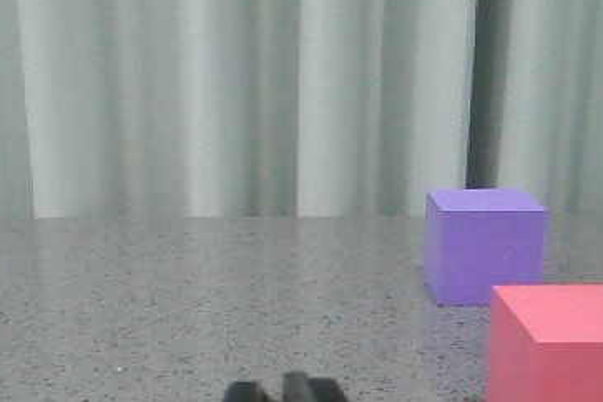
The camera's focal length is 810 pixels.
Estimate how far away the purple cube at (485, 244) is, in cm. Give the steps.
Actual size ≈ 7.3 cm
Edges: (485, 190), (485, 304)
Size in the image = 304 - 190 = 114 px
Distance = focal length × actual size / size in the image = 810 × 7.3 / 114 = 51.9 cm
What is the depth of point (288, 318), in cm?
48.0
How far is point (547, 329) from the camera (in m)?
0.30
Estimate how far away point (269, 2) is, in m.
0.70
